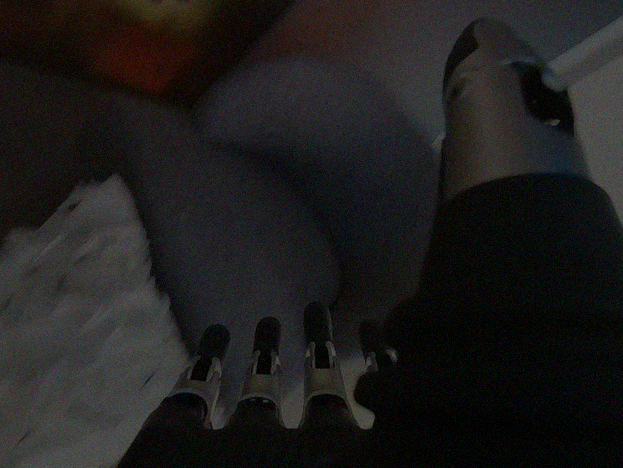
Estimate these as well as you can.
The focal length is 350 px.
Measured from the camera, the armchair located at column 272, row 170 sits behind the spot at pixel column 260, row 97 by 0.166 metres.
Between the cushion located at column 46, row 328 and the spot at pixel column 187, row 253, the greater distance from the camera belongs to the spot at pixel column 187, row 253.
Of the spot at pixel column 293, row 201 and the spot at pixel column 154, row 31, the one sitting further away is the spot at pixel column 154, row 31.
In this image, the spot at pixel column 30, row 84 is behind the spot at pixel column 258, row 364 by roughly 0.841 metres.
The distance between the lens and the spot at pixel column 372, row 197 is 1.039 metres.
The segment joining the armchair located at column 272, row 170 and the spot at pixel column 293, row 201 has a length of 0.103 metres.
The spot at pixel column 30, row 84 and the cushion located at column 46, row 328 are 0.908 metres apart.
